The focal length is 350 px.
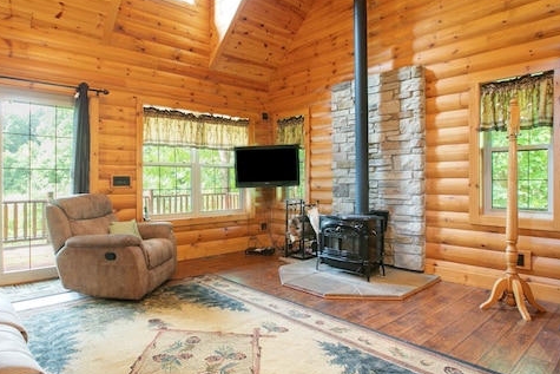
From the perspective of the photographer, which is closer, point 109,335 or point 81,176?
point 109,335

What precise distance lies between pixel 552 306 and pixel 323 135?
318 centimetres

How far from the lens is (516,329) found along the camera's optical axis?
2.83 metres

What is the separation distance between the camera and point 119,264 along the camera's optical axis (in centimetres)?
315

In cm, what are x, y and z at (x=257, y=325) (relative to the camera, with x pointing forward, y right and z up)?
(278, -18, -108)

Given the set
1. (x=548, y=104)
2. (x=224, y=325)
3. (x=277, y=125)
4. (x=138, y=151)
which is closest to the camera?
(x=224, y=325)

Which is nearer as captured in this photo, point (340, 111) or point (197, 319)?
point (197, 319)

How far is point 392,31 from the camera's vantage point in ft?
14.9

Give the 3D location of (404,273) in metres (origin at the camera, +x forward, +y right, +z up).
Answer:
(4.20, 1.41, -0.98)

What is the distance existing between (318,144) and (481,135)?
211 cm

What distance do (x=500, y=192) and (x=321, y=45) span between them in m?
3.08

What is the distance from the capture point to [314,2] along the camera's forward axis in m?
5.43

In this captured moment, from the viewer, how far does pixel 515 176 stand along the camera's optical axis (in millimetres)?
3190

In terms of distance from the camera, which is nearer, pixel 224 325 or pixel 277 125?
pixel 224 325

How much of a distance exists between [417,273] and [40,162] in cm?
452

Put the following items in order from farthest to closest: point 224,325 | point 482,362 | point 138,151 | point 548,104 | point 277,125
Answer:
point 277,125
point 138,151
point 548,104
point 224,325
point 482,362

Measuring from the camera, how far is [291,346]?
244 centimetres

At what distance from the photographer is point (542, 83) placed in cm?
351

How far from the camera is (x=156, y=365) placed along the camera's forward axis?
2.12 m

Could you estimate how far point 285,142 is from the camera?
5.86 meters

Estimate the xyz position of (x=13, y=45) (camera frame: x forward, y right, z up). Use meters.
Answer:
(3.56, -2.88, 1.53)

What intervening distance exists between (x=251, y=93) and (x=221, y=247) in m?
2.59

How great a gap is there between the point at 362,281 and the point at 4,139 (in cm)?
417
